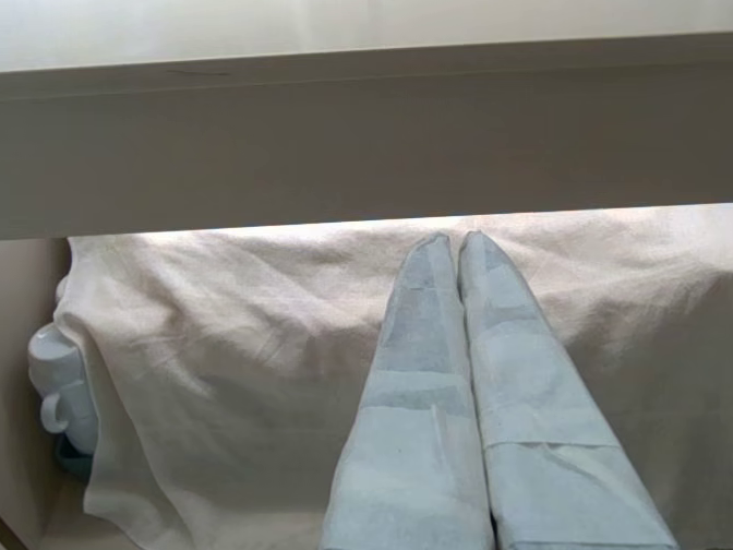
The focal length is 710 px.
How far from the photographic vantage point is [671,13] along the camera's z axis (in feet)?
1.11

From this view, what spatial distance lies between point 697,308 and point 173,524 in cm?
52.6

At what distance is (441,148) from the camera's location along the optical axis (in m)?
0.37

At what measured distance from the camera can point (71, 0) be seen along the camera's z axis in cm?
41.0

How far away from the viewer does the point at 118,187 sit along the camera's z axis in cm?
38.9

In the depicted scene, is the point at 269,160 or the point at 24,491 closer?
the point at 269,160

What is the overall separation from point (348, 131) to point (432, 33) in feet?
0.20

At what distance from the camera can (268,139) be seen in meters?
0.36

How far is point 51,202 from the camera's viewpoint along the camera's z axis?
39.7 cm

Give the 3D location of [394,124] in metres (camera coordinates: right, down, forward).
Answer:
(0.014, -0.075, 0.359)

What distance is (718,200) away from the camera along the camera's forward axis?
15.25 inches

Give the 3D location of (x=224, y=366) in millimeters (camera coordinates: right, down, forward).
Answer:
(-130, 84, 659)

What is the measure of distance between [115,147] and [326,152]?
0.11 m

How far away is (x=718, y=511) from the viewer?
2.085 feet

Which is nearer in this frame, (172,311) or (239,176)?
(239,176)

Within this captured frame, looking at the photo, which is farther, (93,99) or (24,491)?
(24,491)

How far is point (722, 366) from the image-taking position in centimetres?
60.5

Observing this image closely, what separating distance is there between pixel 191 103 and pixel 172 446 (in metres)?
0.43

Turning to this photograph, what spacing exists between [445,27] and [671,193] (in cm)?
15.5

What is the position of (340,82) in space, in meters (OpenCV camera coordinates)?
(-0.012, -0.091, 0.343)

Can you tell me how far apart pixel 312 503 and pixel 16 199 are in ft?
1.38
